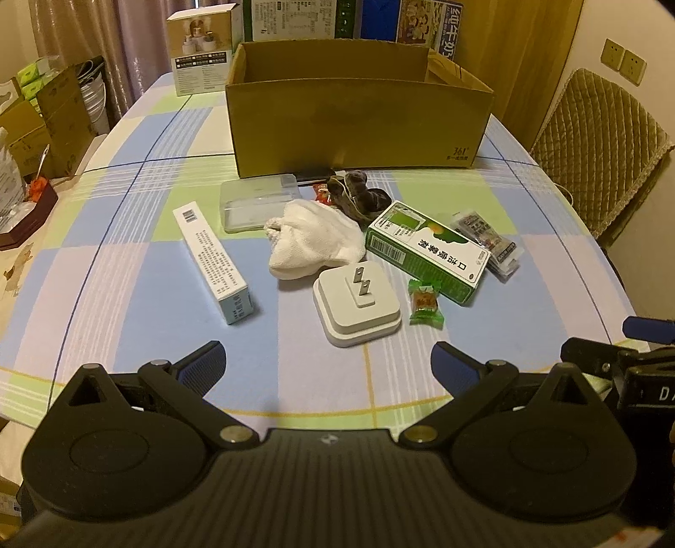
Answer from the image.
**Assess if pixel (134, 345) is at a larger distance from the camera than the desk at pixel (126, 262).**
No

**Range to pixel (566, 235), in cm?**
35.5 cm

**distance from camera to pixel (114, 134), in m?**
0.457 m

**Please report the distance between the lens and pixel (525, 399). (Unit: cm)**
7.6 cm

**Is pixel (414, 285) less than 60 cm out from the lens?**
Yes

